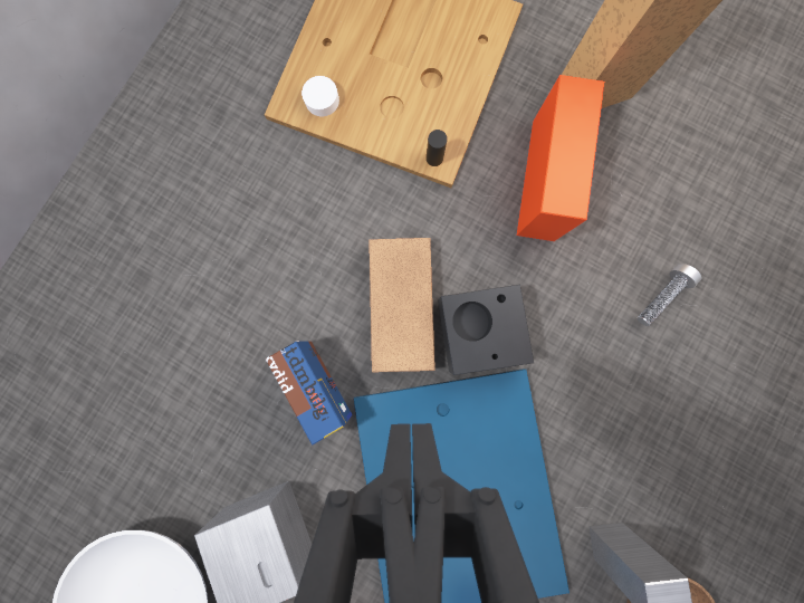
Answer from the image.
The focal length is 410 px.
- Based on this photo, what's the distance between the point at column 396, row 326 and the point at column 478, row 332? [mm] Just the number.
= 70
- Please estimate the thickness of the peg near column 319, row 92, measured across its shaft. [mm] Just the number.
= 32
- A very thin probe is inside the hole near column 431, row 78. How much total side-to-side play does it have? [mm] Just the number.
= 21
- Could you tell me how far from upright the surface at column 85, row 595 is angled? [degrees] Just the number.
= 46
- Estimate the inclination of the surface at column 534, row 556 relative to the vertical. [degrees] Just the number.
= 90
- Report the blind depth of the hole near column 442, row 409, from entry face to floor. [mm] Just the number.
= 4
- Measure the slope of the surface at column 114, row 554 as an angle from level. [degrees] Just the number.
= 38
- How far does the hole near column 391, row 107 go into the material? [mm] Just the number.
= 3
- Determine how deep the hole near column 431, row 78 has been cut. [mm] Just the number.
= 7
